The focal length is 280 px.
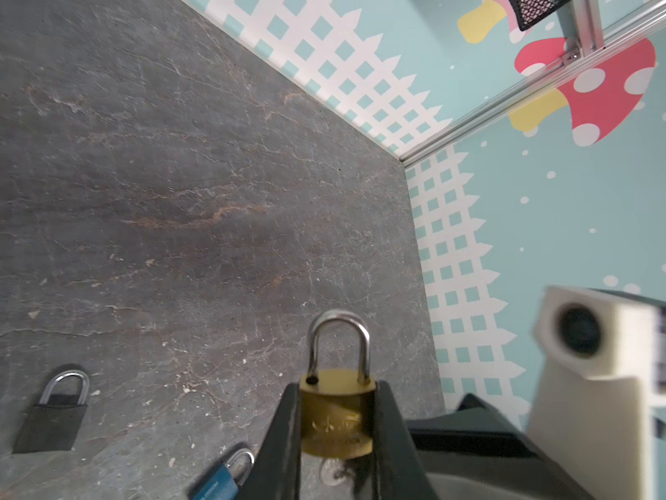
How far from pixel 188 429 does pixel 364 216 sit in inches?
17.16

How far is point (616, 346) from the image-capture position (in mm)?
108

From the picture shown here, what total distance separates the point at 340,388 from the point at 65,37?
0.424 meters

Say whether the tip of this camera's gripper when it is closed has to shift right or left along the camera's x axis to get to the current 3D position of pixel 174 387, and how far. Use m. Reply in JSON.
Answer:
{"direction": "left", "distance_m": 0.154}

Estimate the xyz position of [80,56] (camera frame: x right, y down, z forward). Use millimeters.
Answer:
(-269, -192, 291)

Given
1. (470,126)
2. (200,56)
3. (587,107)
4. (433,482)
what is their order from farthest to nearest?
(470,126)
(587,107)
(200,56)
(433,482)

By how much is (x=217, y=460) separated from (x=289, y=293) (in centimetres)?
18.9

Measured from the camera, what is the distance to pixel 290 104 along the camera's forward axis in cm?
51.1

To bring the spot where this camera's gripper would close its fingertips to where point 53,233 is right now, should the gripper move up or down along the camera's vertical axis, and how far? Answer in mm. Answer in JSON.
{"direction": "up", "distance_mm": 61}

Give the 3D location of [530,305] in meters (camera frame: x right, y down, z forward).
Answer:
(0.398, 0.104, 0.564)

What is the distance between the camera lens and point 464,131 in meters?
0.719

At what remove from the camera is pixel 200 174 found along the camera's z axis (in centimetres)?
35.1

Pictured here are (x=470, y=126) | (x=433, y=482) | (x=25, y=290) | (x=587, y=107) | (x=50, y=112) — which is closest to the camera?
(x=433, y=482)

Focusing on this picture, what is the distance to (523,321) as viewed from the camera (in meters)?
0.568

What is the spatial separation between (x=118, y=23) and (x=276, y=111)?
0.734 feet

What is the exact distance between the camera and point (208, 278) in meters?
0.325

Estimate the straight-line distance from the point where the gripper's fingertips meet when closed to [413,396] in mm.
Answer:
512

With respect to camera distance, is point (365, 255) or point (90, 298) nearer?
point (90, 298)

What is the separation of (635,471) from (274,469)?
0.139 m

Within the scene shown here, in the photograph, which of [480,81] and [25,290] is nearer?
[25,290]

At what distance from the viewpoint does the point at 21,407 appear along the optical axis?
207 mm

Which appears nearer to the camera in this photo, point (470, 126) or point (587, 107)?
point (587, 107)

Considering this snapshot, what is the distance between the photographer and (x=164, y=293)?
28.9 cm

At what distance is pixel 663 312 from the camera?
0.344 ft

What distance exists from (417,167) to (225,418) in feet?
2.459

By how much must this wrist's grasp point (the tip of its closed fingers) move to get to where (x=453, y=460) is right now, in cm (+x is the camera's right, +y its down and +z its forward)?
(4.6, 2.5, 1.0)

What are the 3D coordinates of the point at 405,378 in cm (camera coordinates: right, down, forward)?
(13.7, 22.6, 53.3)
